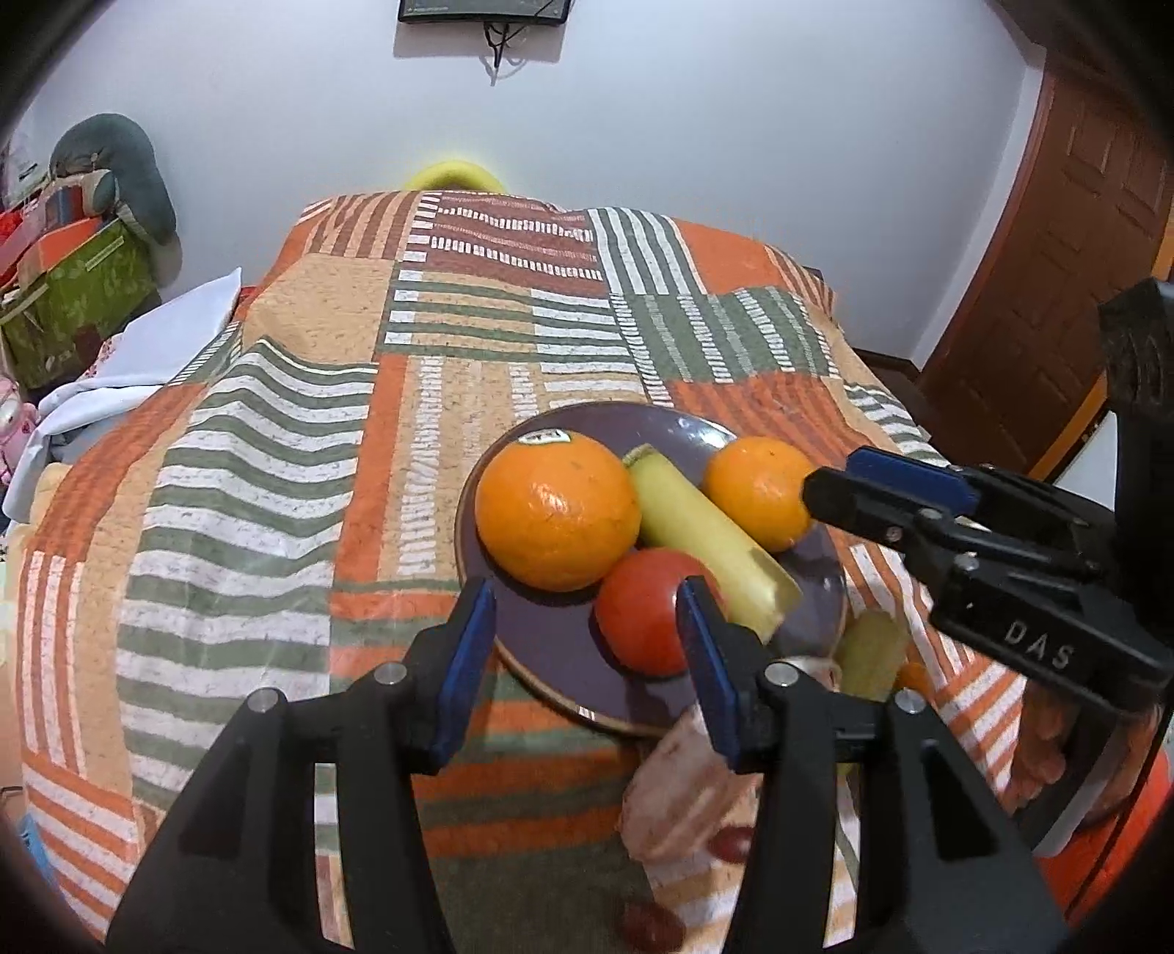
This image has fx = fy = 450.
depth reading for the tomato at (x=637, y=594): 15cm
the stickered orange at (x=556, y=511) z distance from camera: 16cm
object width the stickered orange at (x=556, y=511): 6cm
